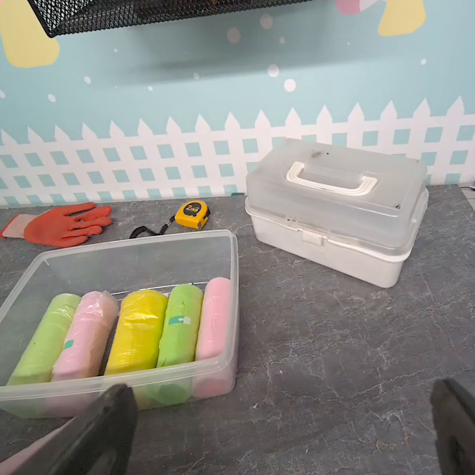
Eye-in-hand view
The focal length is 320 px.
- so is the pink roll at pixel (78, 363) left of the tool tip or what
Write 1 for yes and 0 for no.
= 1
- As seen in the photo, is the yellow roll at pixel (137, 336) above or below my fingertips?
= above
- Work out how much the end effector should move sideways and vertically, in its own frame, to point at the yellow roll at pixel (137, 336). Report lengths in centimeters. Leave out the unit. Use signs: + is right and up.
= [-18.5, -20.8]
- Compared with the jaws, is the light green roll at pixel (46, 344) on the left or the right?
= left
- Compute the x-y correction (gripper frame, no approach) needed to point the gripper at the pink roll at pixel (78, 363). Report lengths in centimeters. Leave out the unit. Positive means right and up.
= [-25.2, -22.6]
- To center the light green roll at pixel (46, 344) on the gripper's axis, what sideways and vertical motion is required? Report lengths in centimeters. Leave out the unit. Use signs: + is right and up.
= [-30.1, -21.7]
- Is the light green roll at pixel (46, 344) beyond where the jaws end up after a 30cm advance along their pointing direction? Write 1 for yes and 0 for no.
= 0
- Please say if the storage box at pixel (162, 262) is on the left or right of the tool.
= left
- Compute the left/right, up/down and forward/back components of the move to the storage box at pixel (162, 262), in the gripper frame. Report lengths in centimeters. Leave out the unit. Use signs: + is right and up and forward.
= [-18.8, -17.7, 35.8]
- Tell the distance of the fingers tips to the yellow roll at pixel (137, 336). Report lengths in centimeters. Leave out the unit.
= 36.8
